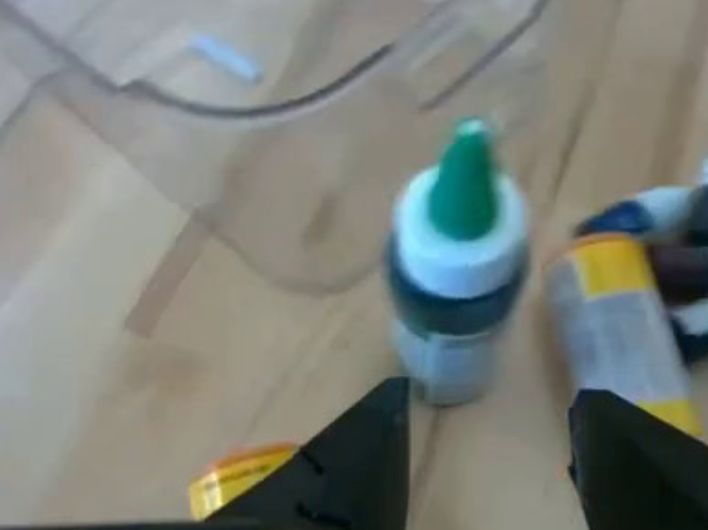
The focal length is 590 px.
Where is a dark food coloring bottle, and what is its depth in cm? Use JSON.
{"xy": [458, 251], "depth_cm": 12.9}
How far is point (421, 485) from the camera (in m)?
0.192
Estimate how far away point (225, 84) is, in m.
0.258
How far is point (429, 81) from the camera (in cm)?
26.3
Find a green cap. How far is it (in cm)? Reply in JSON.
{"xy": [461, 203], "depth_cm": 12.2}
